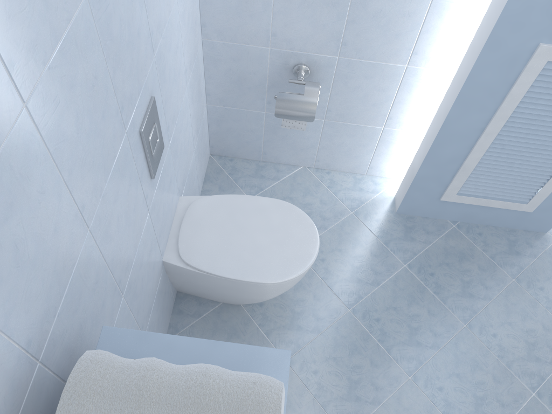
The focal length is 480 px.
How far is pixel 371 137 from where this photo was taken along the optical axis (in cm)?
209

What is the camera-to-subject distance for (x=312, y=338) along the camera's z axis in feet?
6.09

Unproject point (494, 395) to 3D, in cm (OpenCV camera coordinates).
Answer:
(82, 70, 179)

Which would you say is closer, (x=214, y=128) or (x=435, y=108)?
(x=435, y=108)

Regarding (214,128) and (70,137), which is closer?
(70,137)

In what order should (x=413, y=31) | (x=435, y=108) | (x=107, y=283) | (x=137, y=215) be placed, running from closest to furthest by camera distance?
(x=107, y=283)
(x=137, y=215)
(x=413, y=31)
(x=435, y=108)

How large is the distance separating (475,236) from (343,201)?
615 millimetres

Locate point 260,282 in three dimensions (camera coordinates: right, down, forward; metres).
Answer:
(-0.05, 0.25, 1.55)

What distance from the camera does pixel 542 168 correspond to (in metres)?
1.83

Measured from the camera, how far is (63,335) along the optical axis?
86 cm

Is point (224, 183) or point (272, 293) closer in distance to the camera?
point (272, 293)

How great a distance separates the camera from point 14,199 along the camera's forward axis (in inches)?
25.4

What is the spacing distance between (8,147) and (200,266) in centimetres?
100

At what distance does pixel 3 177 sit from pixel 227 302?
1313mm

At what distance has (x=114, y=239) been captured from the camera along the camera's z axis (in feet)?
3.53

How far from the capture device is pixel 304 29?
1669mm

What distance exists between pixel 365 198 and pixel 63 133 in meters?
1.65

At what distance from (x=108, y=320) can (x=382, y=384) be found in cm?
110

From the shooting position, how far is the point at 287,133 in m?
2.13

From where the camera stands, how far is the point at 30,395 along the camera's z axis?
0.77 m

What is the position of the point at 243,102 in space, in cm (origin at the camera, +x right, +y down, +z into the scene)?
(-14, -44, 199)

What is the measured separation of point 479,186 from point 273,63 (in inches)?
38.5

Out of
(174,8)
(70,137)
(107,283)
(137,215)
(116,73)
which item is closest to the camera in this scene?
(70,137)
